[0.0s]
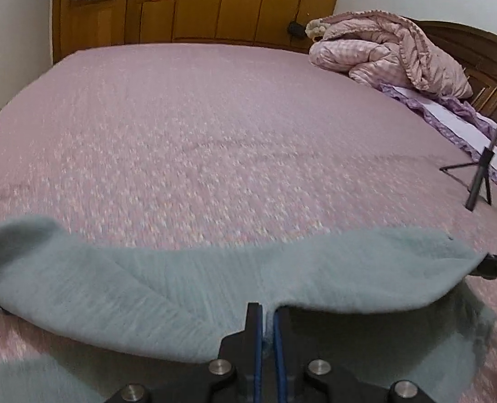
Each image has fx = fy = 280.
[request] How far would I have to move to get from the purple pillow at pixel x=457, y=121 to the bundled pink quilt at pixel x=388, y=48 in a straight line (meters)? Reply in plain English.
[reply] Around 0.466 m, point to point.
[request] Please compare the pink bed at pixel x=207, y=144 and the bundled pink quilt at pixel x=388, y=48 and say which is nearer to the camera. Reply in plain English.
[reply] The pink bed, it seems.
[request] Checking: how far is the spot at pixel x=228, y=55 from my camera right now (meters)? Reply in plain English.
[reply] Estimated at 1.112 m.
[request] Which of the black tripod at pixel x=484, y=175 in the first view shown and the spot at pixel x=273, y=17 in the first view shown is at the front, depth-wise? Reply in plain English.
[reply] I'd say the black tripod at pixel x=484, y=175 in the first view shown.
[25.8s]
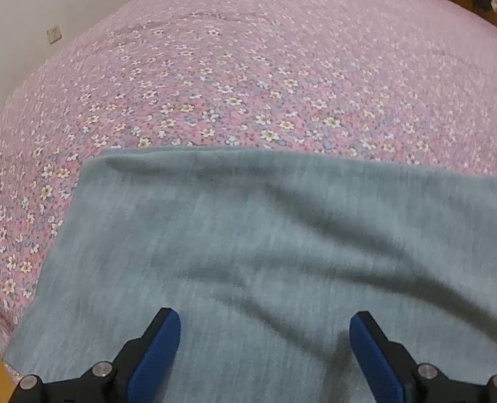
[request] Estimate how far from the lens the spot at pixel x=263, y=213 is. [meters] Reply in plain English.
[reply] Roughly 0.143 m from the viewpoint.
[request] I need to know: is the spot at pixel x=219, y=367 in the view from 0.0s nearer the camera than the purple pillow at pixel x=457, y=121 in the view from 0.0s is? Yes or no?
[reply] Yes.
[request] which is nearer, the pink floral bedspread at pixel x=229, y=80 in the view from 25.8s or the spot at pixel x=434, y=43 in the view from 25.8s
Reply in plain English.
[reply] The pink floral bedspread at pixel x=229, y=80 in the view from 25.8s is nearer.
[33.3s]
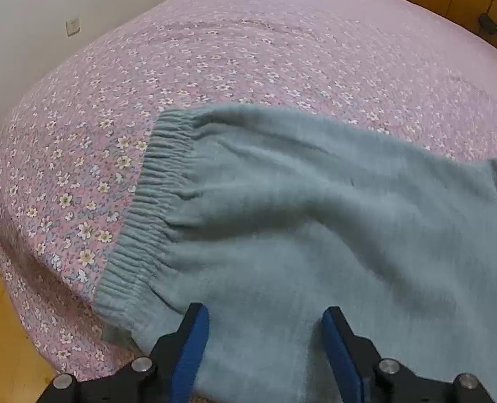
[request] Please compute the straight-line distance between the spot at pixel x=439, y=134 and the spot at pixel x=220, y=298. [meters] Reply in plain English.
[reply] Looks like 0.272 m.
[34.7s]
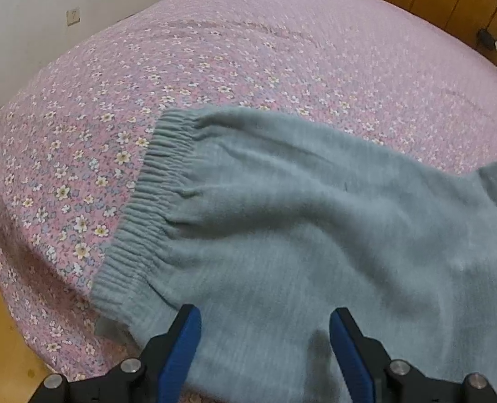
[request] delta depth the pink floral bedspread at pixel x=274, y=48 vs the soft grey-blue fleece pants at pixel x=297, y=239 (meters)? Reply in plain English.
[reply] It's 0.191 m deeper.
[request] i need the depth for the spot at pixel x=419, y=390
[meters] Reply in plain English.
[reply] 0.052 m, roughly.
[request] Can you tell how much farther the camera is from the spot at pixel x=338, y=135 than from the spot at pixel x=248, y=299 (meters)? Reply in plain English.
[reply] Approximately 0.061 m.
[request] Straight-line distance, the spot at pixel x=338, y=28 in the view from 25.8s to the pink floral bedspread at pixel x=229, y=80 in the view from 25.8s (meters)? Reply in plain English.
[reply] Approximately 0.198 m.
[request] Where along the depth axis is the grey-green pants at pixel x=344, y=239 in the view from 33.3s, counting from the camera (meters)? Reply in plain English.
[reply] 0.137 m, roughly.
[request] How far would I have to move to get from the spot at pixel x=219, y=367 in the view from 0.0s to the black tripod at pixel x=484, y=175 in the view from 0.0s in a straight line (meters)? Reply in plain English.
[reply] Close to 0.682 m.
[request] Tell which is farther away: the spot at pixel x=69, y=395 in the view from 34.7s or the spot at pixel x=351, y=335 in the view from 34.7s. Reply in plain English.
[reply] I think the spot at pixel x=351, y=335 in the view from 34.7s.
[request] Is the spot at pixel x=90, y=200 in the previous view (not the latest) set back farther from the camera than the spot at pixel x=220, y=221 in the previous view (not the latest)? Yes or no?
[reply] Yes.
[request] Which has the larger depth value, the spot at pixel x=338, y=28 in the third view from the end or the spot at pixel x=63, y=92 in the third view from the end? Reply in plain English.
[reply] The spot at pixel x=338, y=28 in the third view from the end.
